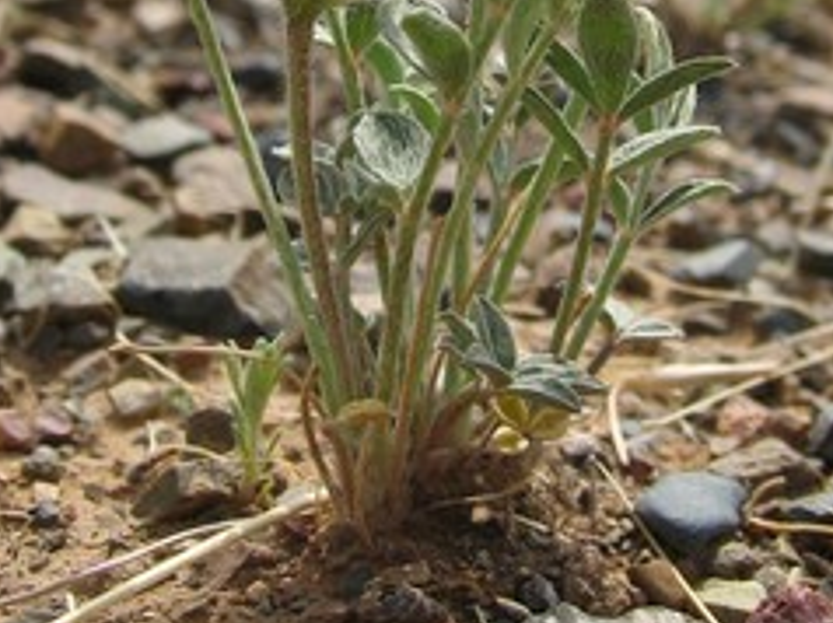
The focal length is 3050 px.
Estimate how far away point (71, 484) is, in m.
0.346
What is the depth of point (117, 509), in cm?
33.9
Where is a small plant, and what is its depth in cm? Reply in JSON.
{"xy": [414, 36], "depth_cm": 28.8}
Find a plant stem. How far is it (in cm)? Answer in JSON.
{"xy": [313, 218], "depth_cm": 30.4}
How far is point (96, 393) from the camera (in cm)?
36.8
